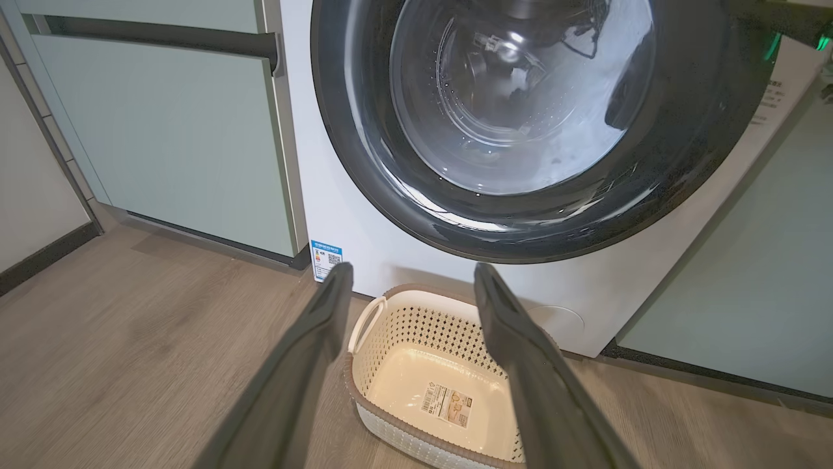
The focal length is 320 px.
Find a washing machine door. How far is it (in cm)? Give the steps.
Location: (683, 163)
Edge pixels: (328, 131), (743, 131)
Apparent size = 743 - 328 = 415 px
Real size: about 44.5 cm
Depth = focal length * real size / apparent size = 320 * 44.5 / 415 = 34.3 cm
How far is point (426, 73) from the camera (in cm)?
41.0
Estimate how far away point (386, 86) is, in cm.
41.4
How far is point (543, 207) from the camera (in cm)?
42.2
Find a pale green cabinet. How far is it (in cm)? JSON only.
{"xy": [162, 130], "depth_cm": 55.3}
